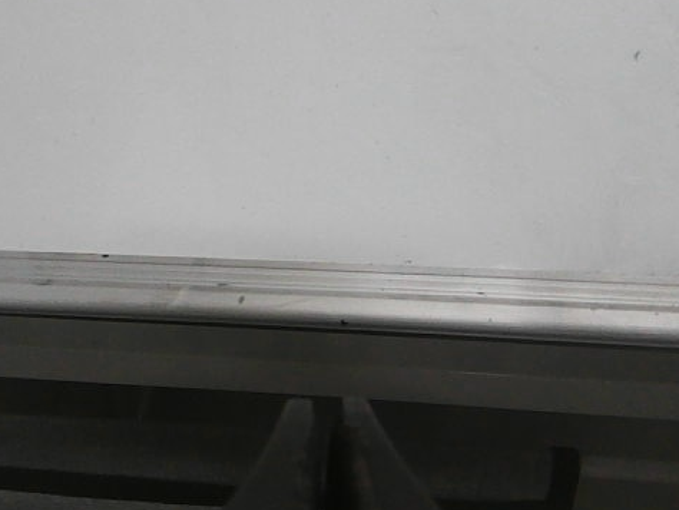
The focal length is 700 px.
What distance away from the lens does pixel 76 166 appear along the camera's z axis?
0.775 ft

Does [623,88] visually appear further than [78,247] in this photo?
No

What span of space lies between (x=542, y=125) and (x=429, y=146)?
0.114 feet

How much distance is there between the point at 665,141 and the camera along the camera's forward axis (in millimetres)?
214

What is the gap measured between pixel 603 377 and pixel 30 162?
0.198 metres

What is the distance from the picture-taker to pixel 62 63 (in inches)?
9.35

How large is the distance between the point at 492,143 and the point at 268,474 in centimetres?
15.7

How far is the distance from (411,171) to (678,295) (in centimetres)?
8.7

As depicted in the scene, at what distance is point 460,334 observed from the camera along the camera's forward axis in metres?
0.217

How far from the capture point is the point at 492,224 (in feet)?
0.721

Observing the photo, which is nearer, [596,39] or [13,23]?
[596,39]

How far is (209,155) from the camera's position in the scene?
0.757 ft

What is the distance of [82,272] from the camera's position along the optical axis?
23.5 centimetres

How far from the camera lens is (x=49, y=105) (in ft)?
0.780

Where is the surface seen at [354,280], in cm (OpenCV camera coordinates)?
(0.5, 0.8, 22.5)

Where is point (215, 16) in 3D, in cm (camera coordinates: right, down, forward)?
(-4.1, -7.8, 23.1)

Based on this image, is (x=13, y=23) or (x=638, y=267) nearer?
(x=638, y=267)

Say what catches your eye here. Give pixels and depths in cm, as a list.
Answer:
- ledge (327, 294): 22.6 cm
